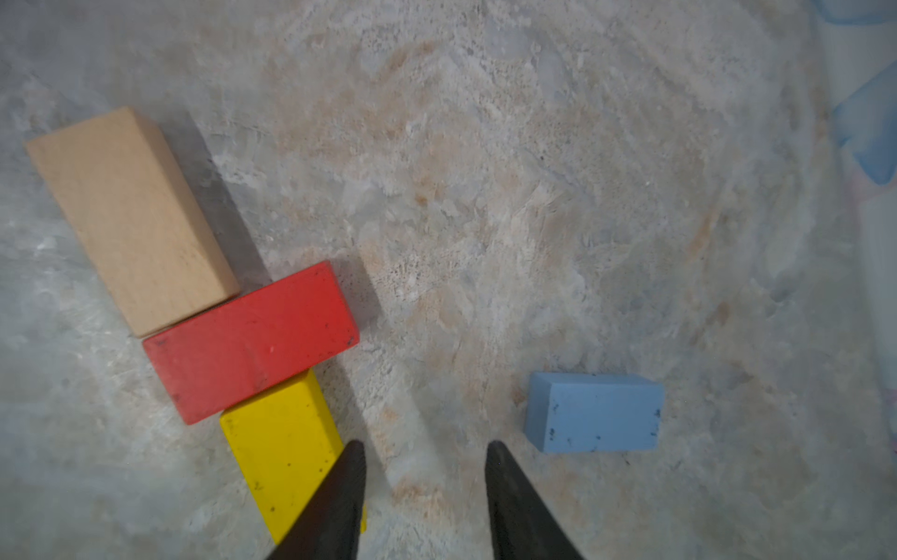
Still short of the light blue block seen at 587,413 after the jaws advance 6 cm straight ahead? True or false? False
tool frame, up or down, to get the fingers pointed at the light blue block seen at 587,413 Down
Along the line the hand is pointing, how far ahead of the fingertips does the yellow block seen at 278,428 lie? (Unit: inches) 0.5 in
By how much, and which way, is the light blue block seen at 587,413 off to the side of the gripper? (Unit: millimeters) Right: 69 mm
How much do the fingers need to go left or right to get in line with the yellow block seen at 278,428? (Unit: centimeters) Left: 5.3 cm
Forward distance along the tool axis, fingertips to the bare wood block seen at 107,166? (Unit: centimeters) 3.3 cm
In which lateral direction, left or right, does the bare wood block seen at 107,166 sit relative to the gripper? Left
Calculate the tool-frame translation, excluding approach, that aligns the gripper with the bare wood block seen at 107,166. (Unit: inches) Left: 3.8 in, up: 2.9 in
